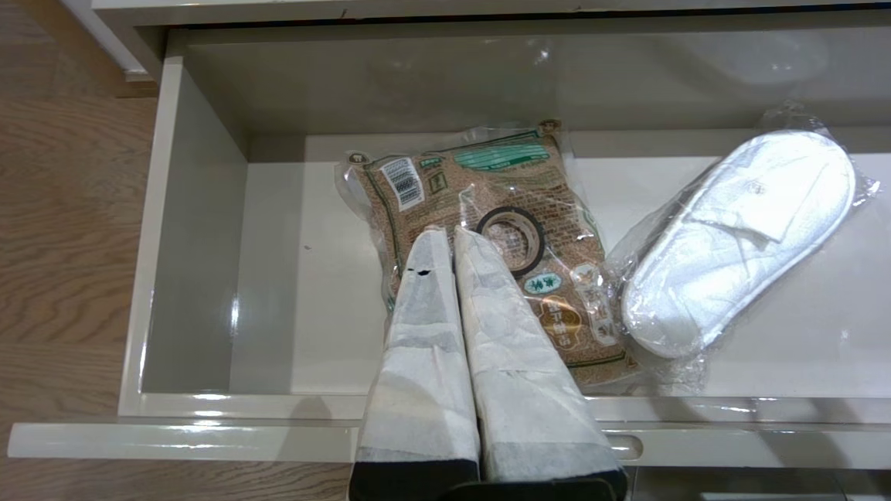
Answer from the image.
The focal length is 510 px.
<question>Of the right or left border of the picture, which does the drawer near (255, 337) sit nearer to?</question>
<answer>left</answer>
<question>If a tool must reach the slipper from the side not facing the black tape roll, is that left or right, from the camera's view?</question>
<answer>right</answer>
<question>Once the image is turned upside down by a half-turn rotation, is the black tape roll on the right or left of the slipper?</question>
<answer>right</answer>
